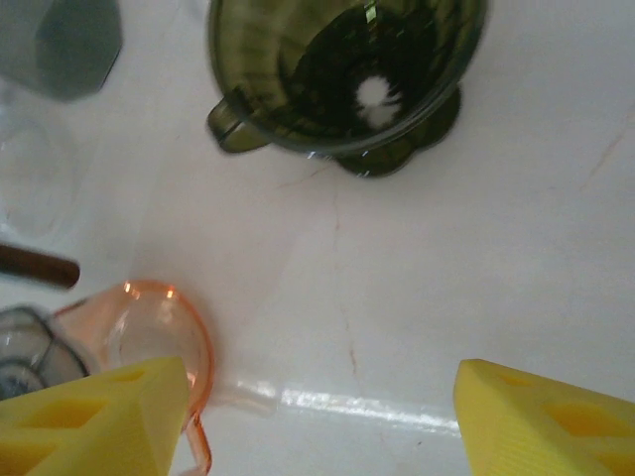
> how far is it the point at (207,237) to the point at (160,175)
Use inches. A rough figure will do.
2
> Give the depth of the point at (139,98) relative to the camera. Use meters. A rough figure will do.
0.27
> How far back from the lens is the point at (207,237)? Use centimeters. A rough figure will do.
25
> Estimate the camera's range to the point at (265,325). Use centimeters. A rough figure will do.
24
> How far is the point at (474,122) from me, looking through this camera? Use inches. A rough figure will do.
8
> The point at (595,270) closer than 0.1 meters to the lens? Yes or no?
no
